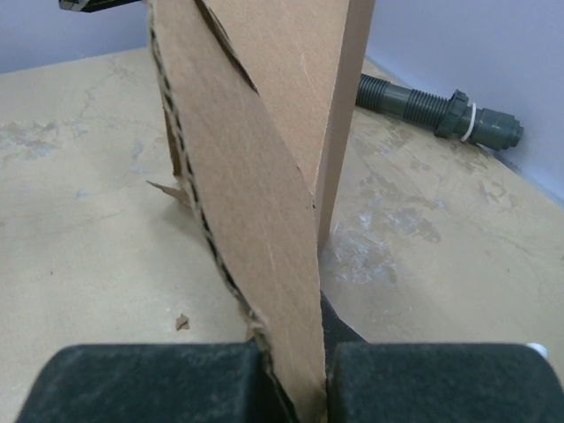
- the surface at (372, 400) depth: 31 mm.
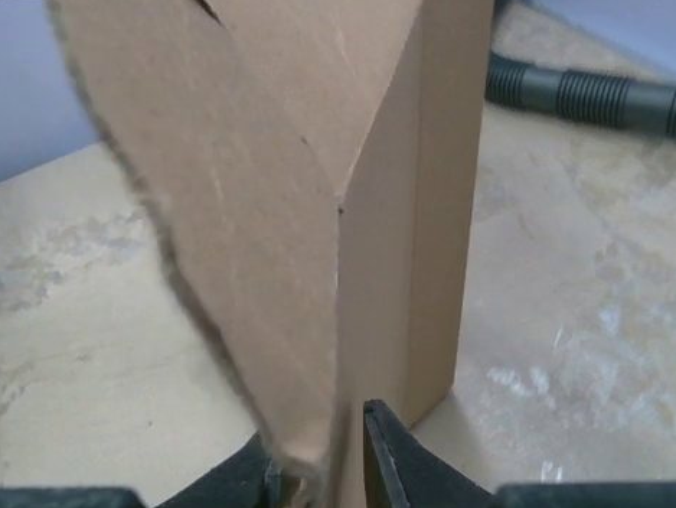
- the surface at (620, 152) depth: 562 mm.
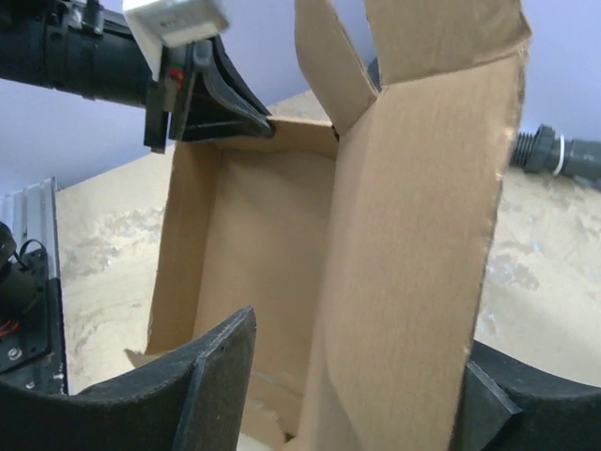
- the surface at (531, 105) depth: 612 mm.
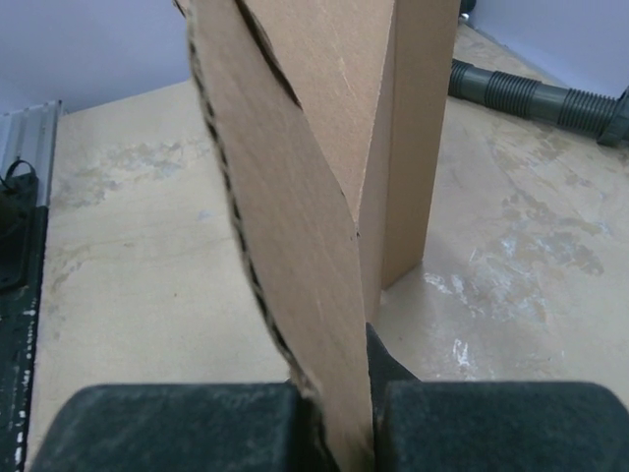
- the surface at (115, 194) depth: 569 mm.
